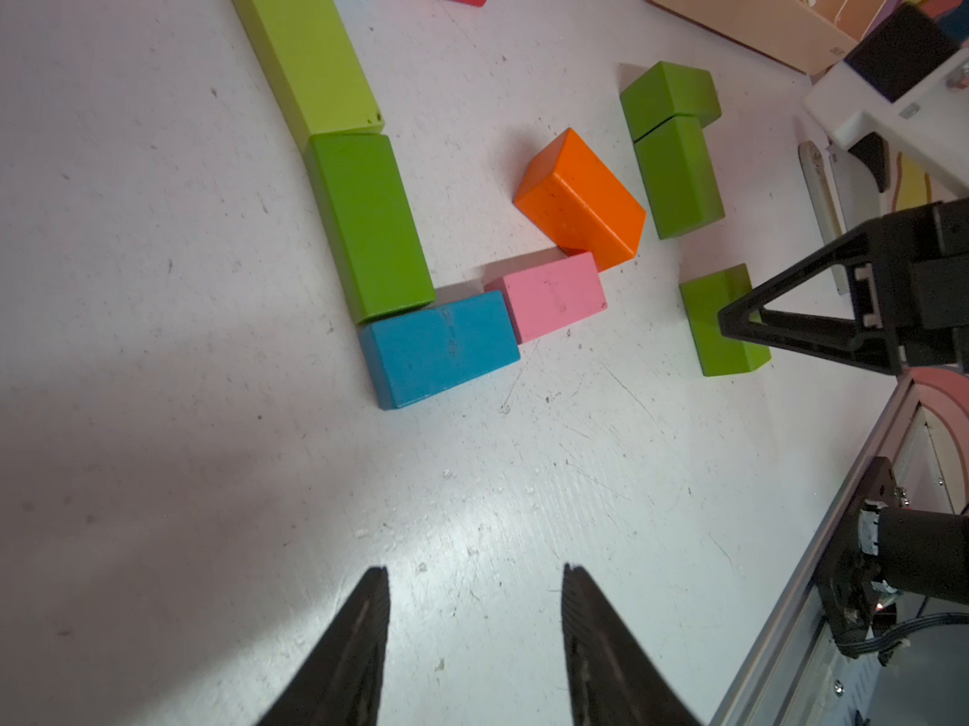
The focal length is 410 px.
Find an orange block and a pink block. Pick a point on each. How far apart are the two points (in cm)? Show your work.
Orange block: pixel (582, 200), depth ≈ 18.4 cm
Pink block: pixel (550, 294), depth ≈ 18.4 cm
Offset in the image plane ≈ 4.2 cm
Depth offset = 18.4 - 18.4 = 0.0 cm
Distance = sqrt(offset in the image plane^2 + depth offset^2) = sqrt(4.2^2 + 0.0^2) = 4.2 cm
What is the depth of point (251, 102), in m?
0.141
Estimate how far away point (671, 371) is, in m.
0.252
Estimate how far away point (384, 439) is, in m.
0.150
